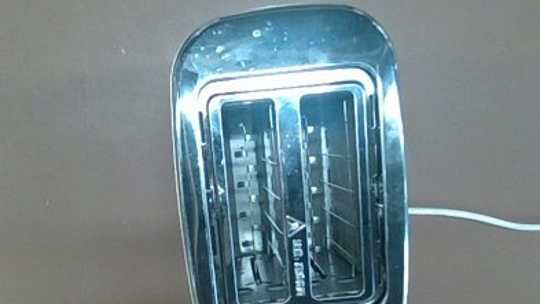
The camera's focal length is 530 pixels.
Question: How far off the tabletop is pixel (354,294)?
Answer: Approximately 175 millimetres

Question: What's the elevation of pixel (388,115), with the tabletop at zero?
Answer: Approximately 182 millimetres

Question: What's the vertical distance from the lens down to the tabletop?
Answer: Approximately 540 millimetres

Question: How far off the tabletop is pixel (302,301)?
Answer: Approximately 180 millimetres

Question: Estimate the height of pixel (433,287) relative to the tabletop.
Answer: Approximately 0 millimetres

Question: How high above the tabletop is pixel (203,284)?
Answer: Approximately 181 millimetres

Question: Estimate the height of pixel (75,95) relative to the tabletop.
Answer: Approximately 0 millimetres

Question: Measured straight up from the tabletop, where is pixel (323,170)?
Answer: Approximately 93 millimetres

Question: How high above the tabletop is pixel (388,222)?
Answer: Approximately 179 millimetres

